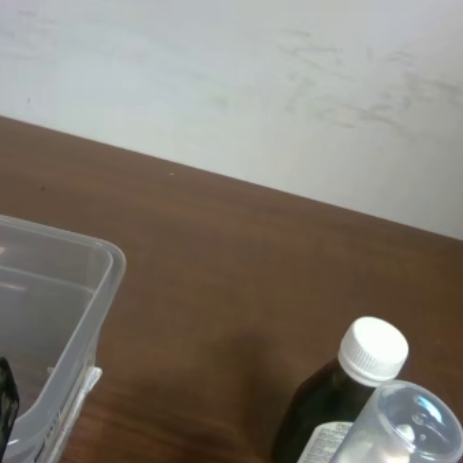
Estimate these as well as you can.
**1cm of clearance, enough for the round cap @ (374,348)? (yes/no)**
No.

